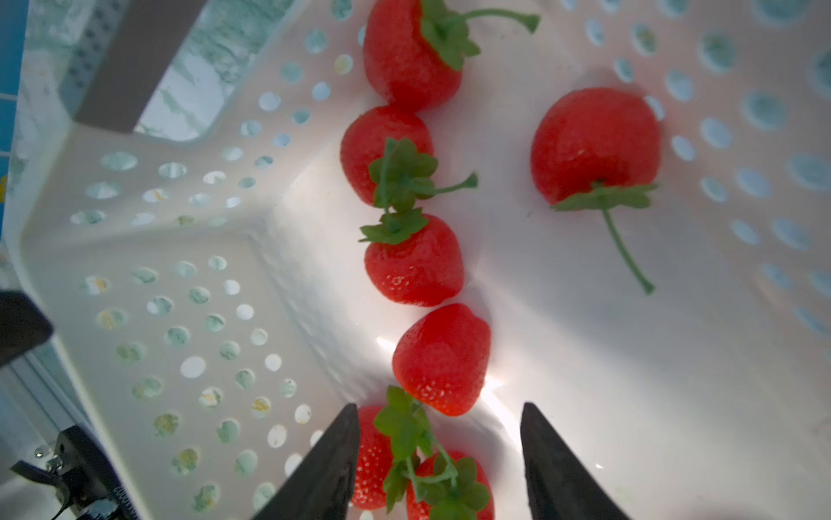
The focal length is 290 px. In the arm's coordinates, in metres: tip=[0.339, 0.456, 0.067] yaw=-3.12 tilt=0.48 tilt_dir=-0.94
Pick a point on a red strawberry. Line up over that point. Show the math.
Red strawberry: at (442, 351)
Spot straight below the gripper: (449, 379)
Error right in the picture ≈ -0.003 m
Error up in the picture ≈ 0.010 m
Picture right, in the arm's axes = (cos(yaw), sin(yaw)) = (cos(-3.12), sin(-3.12)) = (-1.000, -0.022)
Picture up, in the arm's axes = (-sin(yaw), cos(yaw)) = (0.022, -1.000)
Move = error right * picture right + error up * picture up = -0.003 * (-1.000, -0.022) + 0.010 * (0.022, -1.000) = (0.003, -0.010) m
Target = tip + move = (0.339, 0.456) + (0.003, -0.010) = (0.342, 0.446) m
Distance to move = sqrt(0.003^2 + (-0.010)^2) = 0.010 m
Already lined up (within 0.02 m)? 0.010 < 0.02, so yes
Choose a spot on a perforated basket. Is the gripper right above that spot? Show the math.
Perforated basket: at (229, 326)
Spot straight below the gripper: (449, 379)
Error right in the picture ≈ -0.122 m
Error up in the picture ≈ 0.010 m
Picture right, in the arm's axes = (cos(yaw), sin(yaw)) = (cos(-3.12), sin(-3.12)) = (-1.000, -0.022)
Picture up, in the arm's axes = (-sin(yaw), cos(yaw)) = (0.022, -1.000)
Move = error right * picture right + error up * picture up = -0.122 * (-1.000, -0.022) + 0.010 * (0.022, -1.000) = (0.122, -0.007) m
Target = tip + move = (0.339, 0.456) + (0.122, -0.007) = (0.461, 0.449) m
Distance to move = sqrt(0.122^2 + (-0.007)^2) = 0.122 m
Lined up (within 0.02 m)? 0.122 >= 0.02, so no
